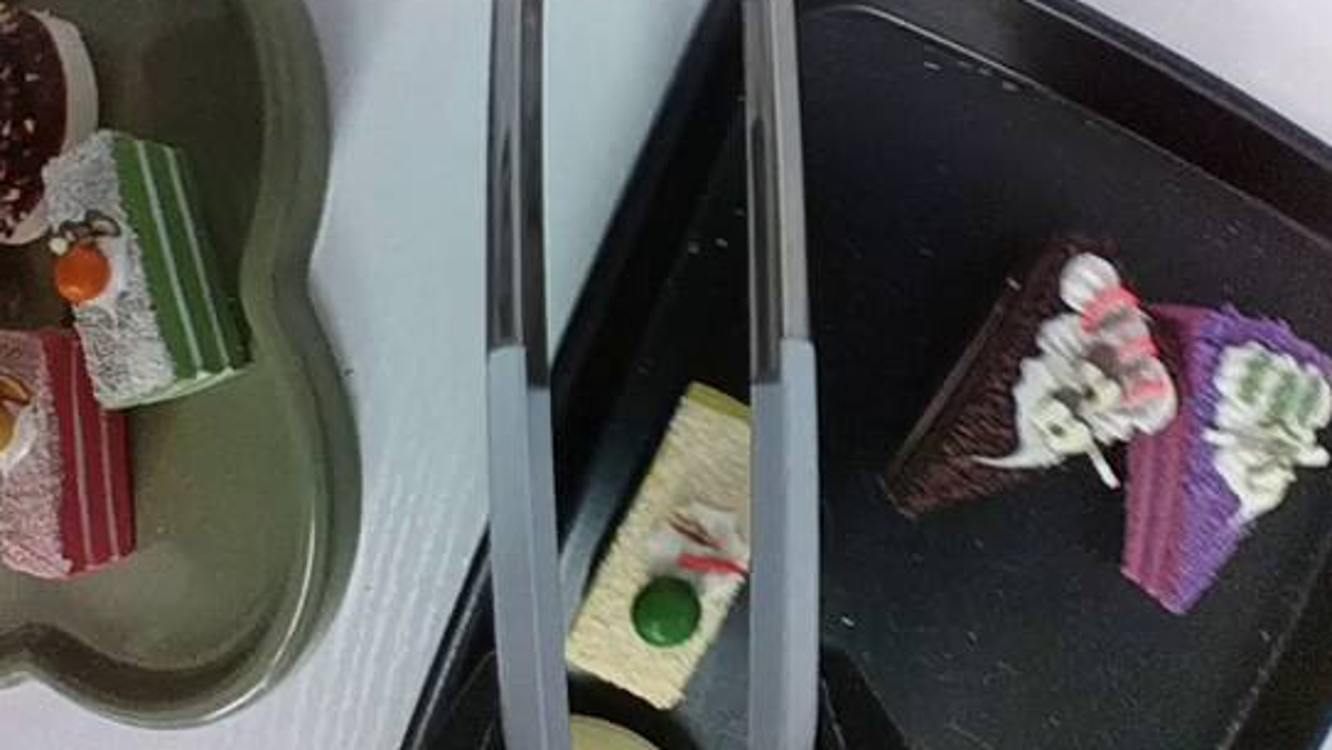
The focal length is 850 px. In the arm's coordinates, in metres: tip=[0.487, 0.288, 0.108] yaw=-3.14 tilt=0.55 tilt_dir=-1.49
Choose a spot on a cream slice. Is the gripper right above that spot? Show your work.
Cream slice: pixel (662, 566)
Spot straight below the gripper: (683, 550)
Gap right in the image ≈ -0.004 m
Gap up in the image ≈ -0.004 m
Image right, in the arm's axes = (cos(yaw), sin(yaw)) = (cos(-3.14), sin(-3.14)) = (-1.000, -0.002)
Image up, in the arm's axes = (-sin(yaw), cos(yaw)) = (0.002, -1.000)
Move = gap right × image right + gap up × image up = -0.004 × (-1.000, -0.002) + (-0.004) × (0.002, -1.000) = (0.004, 0.004) m
New position = tip + move = (0.487, 0.288) + (0.004, 0.004) = (0.491, 0.292) m
Distance to move = √(0.004² + 0.004²) = 0.006 m
Lined up (within 0.02 m)? 0.006 < 0.02, so yes
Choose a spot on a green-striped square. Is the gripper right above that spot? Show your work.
Green-striped square: pixel (151, 271)
Spot straight below the gripper: (683, 550)
Gap right in the image ≈ -0.125 m
Gap up in the image ≈ 0.057 m
Image right, in the arm's axes = (cos(yaw), sin(yaw)) = (cos(-3.14), sin(-3.14)) = (-1.000, -0.002)
Image up, in the arm's axes = (-sin(yaw), cos(yaw)) = (0.002, -1.000)
Move = gap right × image right + gap up × image up = -0.125 × (-1.000, -0.002) + 0.057 × (0.002, -1.000) = (0.125, -0.057) m
New position = tip + move = (0.487, 0.288) + (0.125, -0.057) = (0.612, 0.231) m
Distance to move = √(0.125² + (-0.057)²) = 0.137 m
Lined up (within 0.02 m)? 0.137 ≥ 0.02, so no
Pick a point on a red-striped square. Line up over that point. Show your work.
Red-striped square: pixel (72, 448)
Spot straight below the gripper: (683, 550)
Gap right in the image ≈ -0.160 m
Gap up in the image ≈ 0.012 m
Image right, in the arm's axes = (cos(yaw), sin(yaw)) = (cos(-3.14), sin(-3.14)) = (-1.000, -0.002)
Image up, in the arm's axes = (-sin(yaw), cos(yaw)) = (0.002, -1.000)
Move = gap right × image right + gap up × image up = -0.160 × (-1.000, -0.002) + 0.012 × (0.002, -1.000) = (0.160, -0.012) m
New position = tip + move = (0.487, 0.288) + (0.160, -0.012) = (0.647, 0.276) m
Distance to move = √(0.160² + (-0.012)²) = 0.160 m
Lined up to begin with (within 0.02 m)? 0.160 ≥ 0.02, so no
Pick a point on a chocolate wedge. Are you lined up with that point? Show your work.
Chocolate wedge: pixel (1030, 387)
Spot straight below the gripper: (683, 550)
Gap right in the image ≈ 0.072 m
Gap up in the image ≈ 0.030 m
Image right, in the arm's axes = (cos(yaw), sin(yaw)) = (cos(-3.14), sin(-3.14)) = (-1.000, -0.002)
Image up, in the arm's axes = (-sin(yaw), cos(yaw)) = (0.002, -1.000)
Move = gap right × image right + gap up × image up = 0.072 × (-1.000, -0.002) + 0.030 × (0.002, -1.000) = (-0.072, -0.030) m
New position = tip + move = (0.487, 0.288) + (-0.072, -0.030) = (0.415, 0.258) m
Distance to move = √((-0.072)² + (-0.030)²) = 0.078 m
Lined up (within 0.02 m)? 0.078 ≥ 0.02, so no
